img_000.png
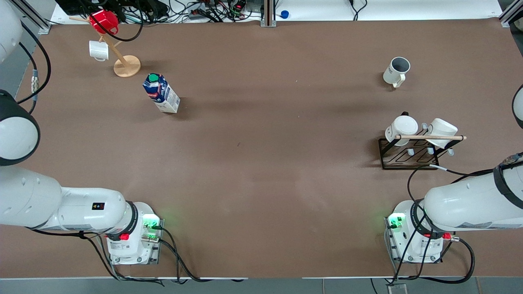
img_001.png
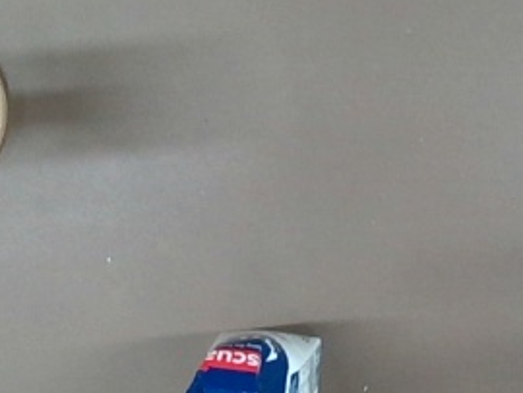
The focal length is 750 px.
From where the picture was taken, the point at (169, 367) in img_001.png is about 56.8 cm away.
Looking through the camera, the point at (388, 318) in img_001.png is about 55.4 cm away.
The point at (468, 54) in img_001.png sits 55.0 cm from the camera.
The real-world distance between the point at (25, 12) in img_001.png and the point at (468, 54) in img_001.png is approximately 32.1 cm.
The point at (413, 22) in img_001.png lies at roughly 55.4 cm from the camera.
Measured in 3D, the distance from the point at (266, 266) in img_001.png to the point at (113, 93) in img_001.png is 16.8 cm.
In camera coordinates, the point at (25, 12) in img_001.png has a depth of 57.7 cm.
